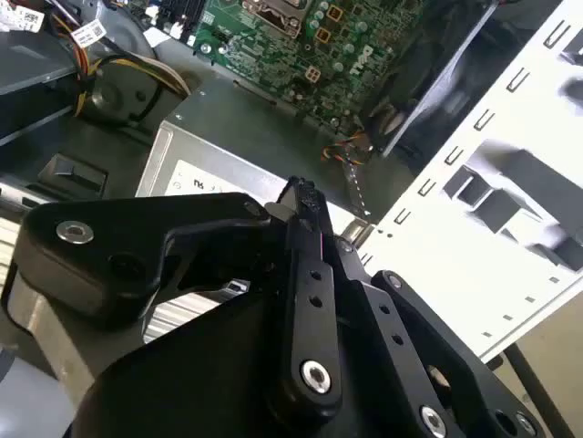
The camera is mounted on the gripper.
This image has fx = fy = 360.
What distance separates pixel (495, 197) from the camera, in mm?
389
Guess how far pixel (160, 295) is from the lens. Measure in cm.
8.9
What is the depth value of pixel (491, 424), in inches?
2.9
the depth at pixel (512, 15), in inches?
7.3
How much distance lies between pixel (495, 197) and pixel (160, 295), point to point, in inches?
15.6
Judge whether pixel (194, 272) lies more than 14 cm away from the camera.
no
